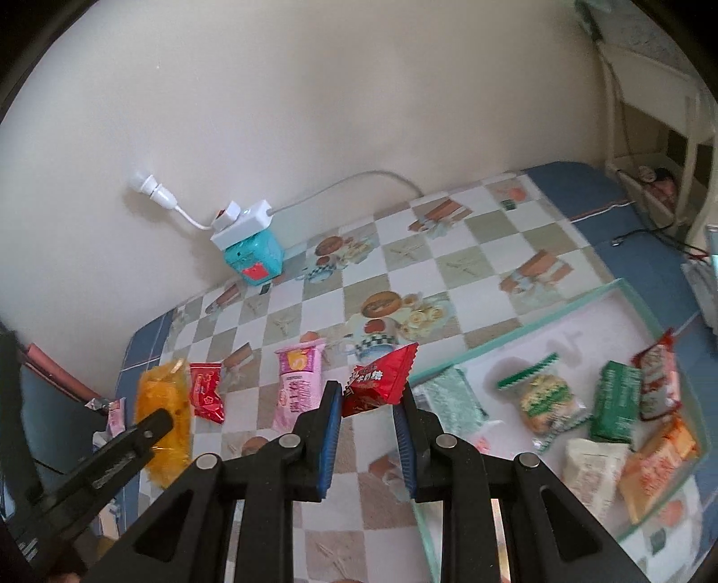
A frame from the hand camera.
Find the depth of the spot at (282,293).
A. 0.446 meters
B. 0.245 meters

A

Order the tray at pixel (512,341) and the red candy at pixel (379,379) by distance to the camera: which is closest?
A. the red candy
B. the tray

A

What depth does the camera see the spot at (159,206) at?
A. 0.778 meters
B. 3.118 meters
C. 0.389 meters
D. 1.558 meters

C

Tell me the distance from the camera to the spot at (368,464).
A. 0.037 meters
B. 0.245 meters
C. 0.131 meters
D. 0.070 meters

B

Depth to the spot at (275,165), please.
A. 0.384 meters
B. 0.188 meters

A

